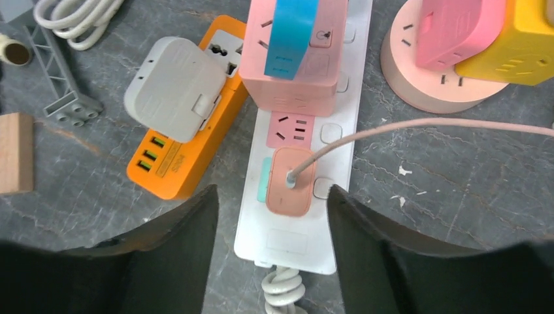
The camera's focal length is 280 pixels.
### If the white adapter seen at (176, 86) had to go to where the pink adapter seen at (460, 26) is, what would the move be in the camera's left/right, up/down and forward/back directions? Measure in cm. Positive means right and up and forward. Answer in JSON.
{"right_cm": 18.3, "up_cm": 3.2, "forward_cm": -2.1}

### Judging by the photo, is the wooden block seen at (16, 122) more to the left or more to the right than the pink adapter seen at (460, 26)? Answer in JSON.
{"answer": "left"}

### The pink adapter seen at (460, 26) is the destination. Which way should the plug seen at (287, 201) be pushed: left or right? Answer in JSON.
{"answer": "right"}

### Destination is the plug. Moving the wooden block seen at (16, 122) there: closer to the camera or farther from the camera? Answer in JSON.
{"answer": "closer"}

### Using the plug as the anchor, which vertical direction in the image is the pink adapter seen at (460, 26)? Answer up or down. Answer in JSON.
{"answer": "up"}

### Down or up in the picture: which way must the plug go to end up at the wooden block seen at (16, 122)? Answer in JSON.
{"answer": "up"}

